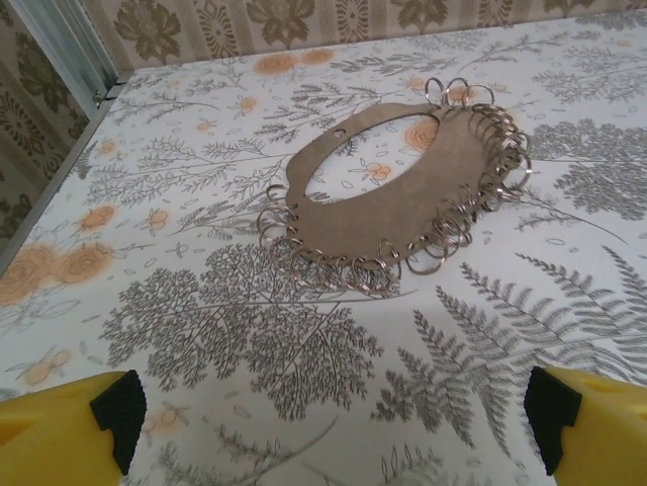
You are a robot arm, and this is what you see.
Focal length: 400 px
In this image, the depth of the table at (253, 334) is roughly 19.3cm.
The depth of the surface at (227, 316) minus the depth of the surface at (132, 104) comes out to -15.2cm.
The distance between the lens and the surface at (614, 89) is 28.0cm.
